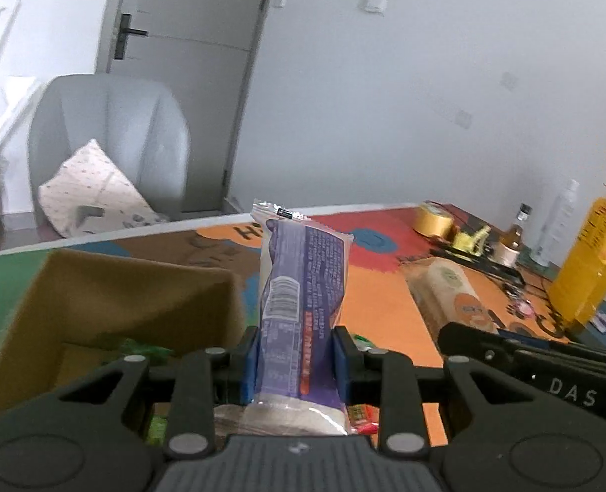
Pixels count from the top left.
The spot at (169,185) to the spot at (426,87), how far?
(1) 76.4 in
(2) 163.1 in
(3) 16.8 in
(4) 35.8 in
4
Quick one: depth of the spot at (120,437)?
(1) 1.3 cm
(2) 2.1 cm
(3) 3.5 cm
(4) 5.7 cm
4
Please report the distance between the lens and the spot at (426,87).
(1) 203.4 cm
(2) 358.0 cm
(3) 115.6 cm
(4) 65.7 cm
3
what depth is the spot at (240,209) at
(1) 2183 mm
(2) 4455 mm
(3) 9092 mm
1
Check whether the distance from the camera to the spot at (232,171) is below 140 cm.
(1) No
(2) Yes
1
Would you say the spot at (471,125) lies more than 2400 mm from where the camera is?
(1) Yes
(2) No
2
